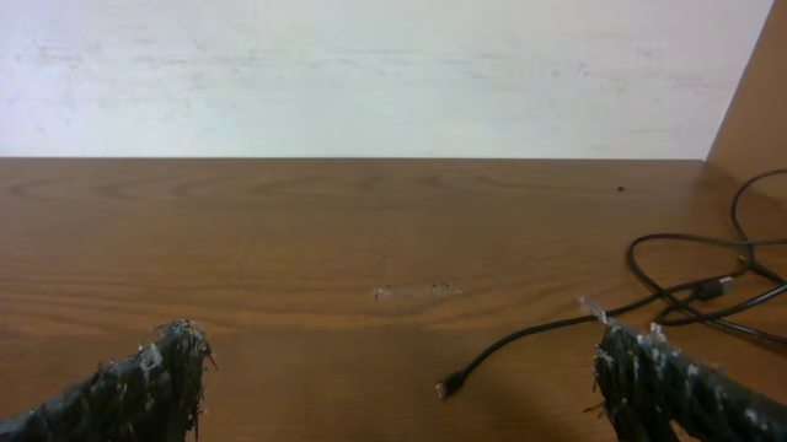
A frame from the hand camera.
Using the gripper's own axes, the move from the fingertips to the small plug at <449, 386> is 41 mm right, 151 mm down and 133 mm forward.
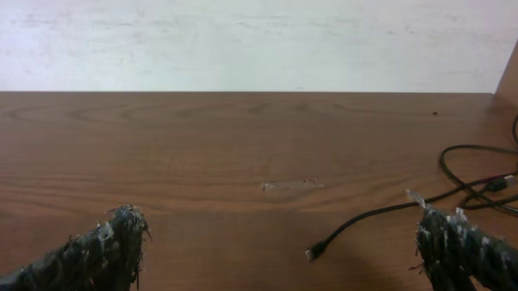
Using the gripper's own axes, the move from the fingertips to the small plug at <315, 251> is 41 mm right, 151 mm down and 133 mm forward.
